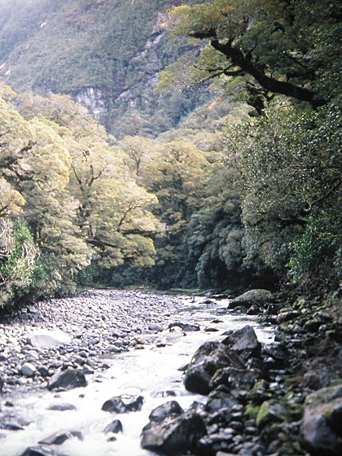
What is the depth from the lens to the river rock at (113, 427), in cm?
621.5
